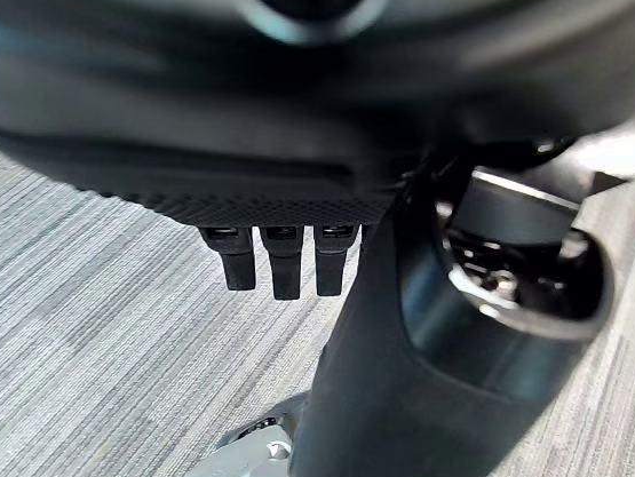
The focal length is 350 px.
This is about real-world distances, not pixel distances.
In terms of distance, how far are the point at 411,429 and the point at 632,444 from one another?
1034 mm

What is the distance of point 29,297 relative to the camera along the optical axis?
57.5 cm

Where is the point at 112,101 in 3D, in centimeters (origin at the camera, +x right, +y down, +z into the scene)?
(-3.1, -2.0, 5.3)

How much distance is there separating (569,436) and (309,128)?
93.9cm

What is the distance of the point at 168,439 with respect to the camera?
0.536 m

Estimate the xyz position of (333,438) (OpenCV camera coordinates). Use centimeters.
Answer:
(0.4, 5.1, 8.5)

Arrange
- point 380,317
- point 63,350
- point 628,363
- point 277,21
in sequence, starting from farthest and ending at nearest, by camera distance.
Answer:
point 628,363, point 63,350, point 380,317, point 277,21

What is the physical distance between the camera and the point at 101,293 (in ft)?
1.965

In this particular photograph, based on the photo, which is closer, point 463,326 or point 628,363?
point 463,326

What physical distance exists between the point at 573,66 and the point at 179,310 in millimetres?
646

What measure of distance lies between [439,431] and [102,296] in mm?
664

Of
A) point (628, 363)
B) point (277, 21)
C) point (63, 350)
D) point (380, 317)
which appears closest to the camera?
point (277, 21)

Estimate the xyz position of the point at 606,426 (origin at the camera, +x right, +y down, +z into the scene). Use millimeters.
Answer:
(638, 413, 731)

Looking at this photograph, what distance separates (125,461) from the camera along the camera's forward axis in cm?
51.5

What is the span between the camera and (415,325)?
63 millimetres

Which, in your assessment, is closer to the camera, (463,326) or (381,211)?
(463,326)

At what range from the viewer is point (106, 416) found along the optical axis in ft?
1.748

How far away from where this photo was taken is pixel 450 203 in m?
0.063

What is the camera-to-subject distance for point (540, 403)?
0.061 m

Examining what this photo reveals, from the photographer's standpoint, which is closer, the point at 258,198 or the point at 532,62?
the point at 532,62

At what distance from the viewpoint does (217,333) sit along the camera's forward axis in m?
0.610

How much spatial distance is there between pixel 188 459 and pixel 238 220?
1.950 ft

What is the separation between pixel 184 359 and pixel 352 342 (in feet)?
1.930
